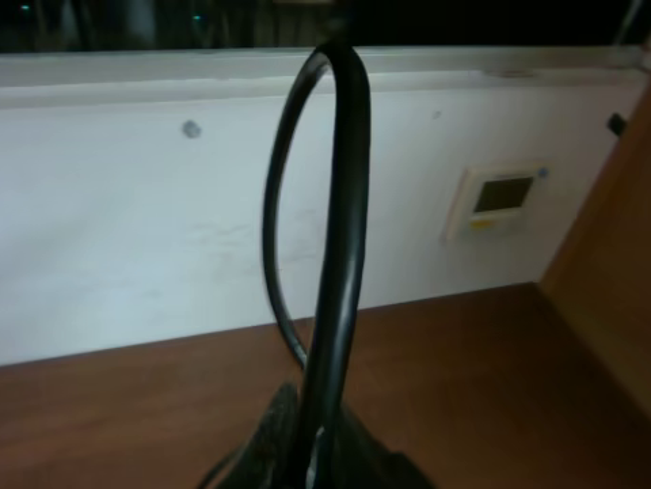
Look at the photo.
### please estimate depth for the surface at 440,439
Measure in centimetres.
57.3 centimetres.

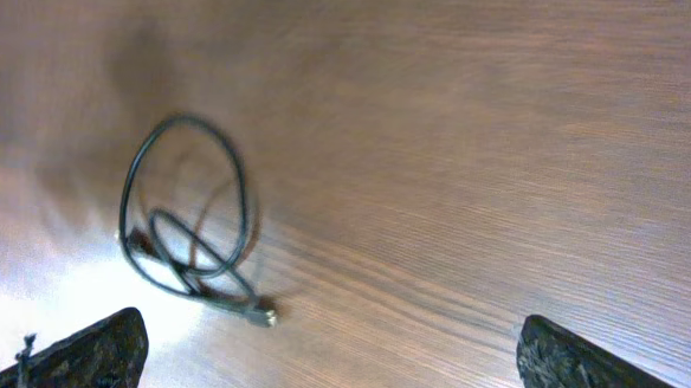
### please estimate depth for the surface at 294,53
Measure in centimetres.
28.2 centimetres.

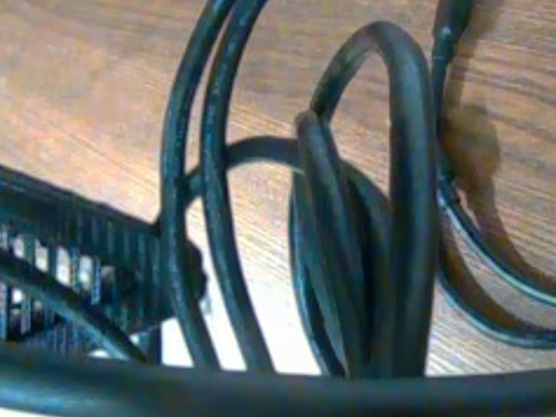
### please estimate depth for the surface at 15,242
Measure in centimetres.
16.8 centimetres.

